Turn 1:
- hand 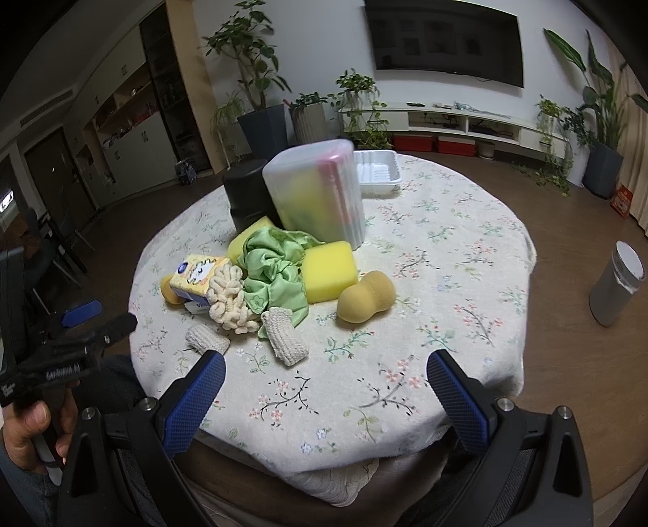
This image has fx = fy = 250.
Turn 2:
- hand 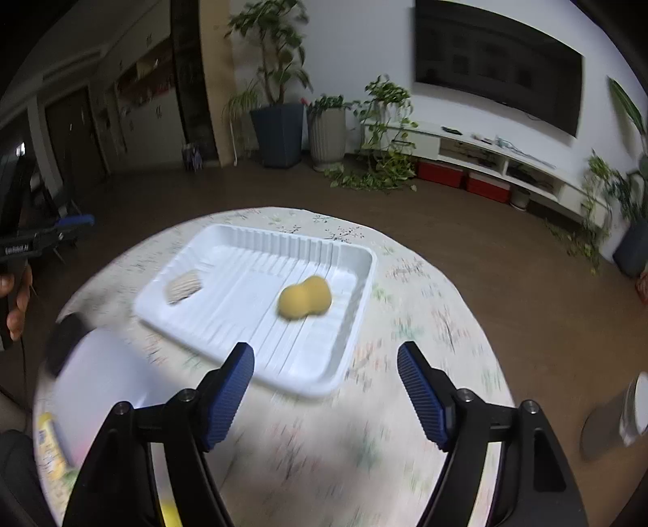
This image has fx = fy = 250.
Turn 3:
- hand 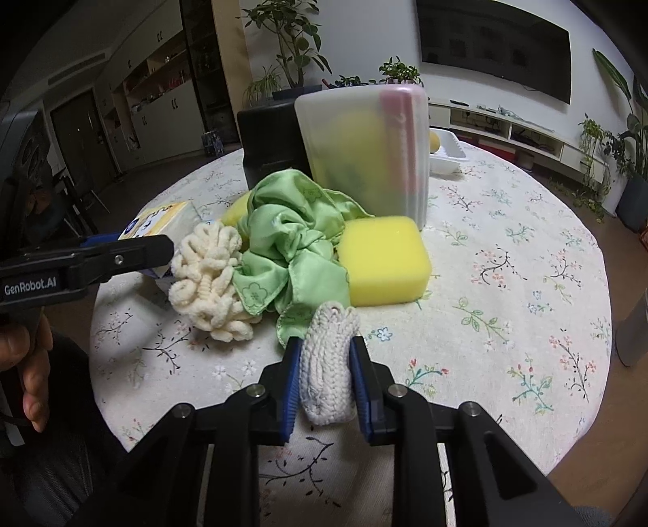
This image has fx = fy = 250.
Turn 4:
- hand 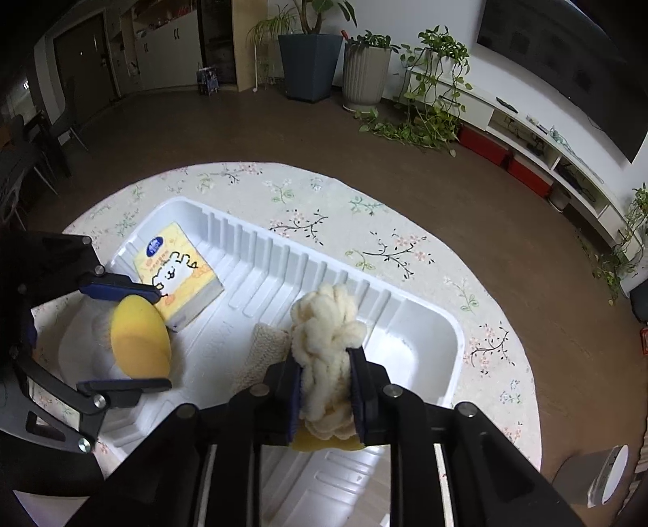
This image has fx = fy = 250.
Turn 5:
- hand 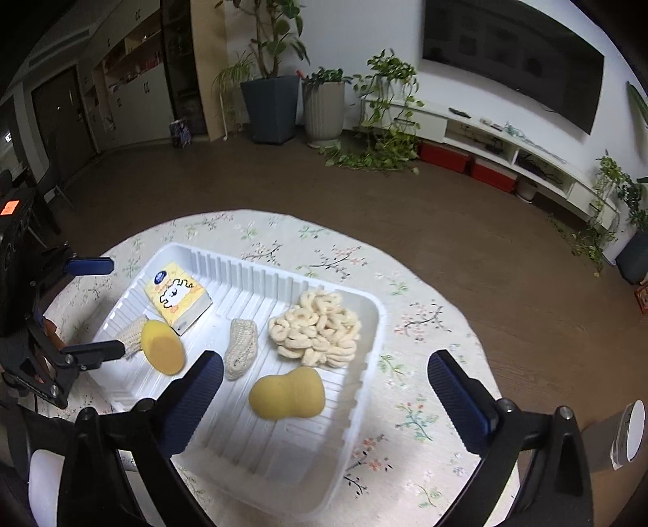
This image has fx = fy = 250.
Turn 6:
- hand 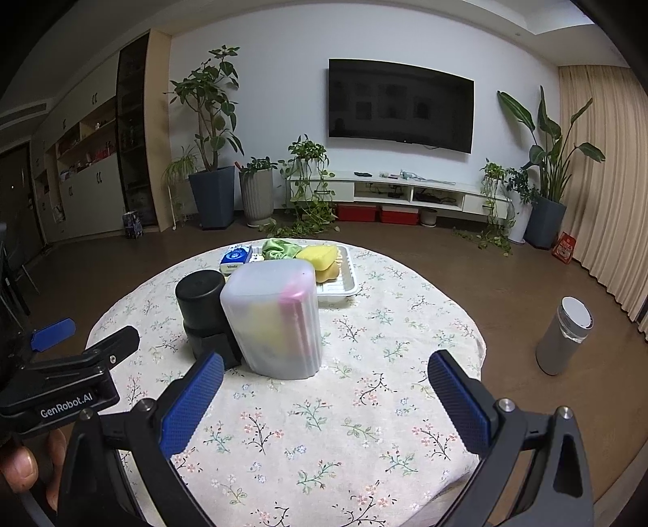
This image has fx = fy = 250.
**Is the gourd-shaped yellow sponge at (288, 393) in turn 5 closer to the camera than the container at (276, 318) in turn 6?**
Yes

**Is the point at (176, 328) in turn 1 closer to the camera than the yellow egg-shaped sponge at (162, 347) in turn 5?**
No

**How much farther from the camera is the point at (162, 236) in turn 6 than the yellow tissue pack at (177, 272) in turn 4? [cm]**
186.2cm

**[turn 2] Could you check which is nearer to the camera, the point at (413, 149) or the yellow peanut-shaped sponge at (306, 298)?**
The yellow peanut-shaped sponge at (306, 298)

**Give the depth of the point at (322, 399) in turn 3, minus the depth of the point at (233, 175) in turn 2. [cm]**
-176.9cm

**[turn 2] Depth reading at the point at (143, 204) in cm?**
173.6cm

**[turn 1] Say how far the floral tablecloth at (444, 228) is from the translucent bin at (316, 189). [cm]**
18.9cm

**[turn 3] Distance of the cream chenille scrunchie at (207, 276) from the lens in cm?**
12.0cm

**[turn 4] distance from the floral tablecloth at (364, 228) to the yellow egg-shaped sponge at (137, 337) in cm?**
19.3cm

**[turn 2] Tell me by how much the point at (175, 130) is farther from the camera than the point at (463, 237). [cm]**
82.4cm

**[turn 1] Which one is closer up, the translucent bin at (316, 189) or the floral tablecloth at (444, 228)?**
The translucent bin

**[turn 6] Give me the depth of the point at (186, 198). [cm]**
211.1cm

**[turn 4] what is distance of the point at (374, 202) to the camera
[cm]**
23.2cm

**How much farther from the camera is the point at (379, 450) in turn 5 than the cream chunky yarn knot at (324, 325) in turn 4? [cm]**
6.2cm

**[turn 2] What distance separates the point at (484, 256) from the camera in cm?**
104.1cm

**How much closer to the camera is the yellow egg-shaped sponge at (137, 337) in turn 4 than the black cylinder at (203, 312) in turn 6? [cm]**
15.8cm

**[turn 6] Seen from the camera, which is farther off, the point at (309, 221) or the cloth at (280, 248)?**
The point at (309, 221)

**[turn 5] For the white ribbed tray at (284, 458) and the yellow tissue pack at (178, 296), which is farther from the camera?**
The yellow tissue pack

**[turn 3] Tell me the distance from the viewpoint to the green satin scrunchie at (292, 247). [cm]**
13.8cm

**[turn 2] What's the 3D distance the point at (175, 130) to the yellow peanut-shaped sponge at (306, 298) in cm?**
286.7cm

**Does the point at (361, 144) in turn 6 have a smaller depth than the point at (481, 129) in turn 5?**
No

